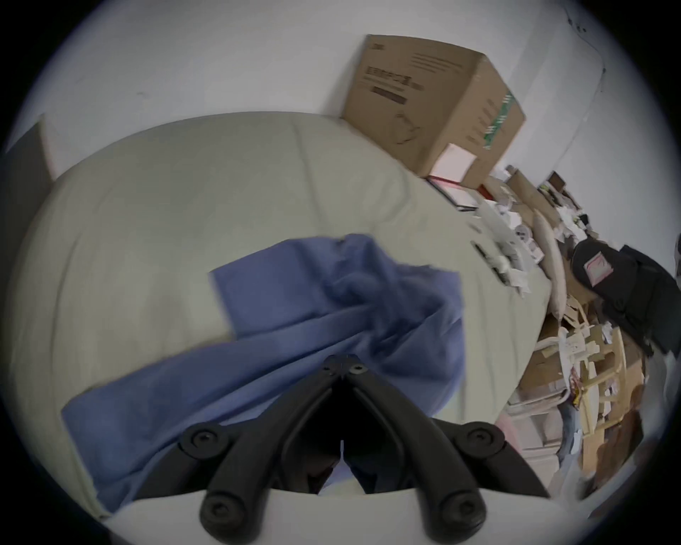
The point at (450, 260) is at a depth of 35.8 cm.
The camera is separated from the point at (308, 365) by 17.8 cm.
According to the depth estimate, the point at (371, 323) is 22.0 cm from the camera.
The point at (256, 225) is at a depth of 27.0 cm.
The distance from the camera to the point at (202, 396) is 13.2 cm.
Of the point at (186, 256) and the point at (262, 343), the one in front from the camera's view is the point at (262, 343).
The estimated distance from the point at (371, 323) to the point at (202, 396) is 19.0 cm.
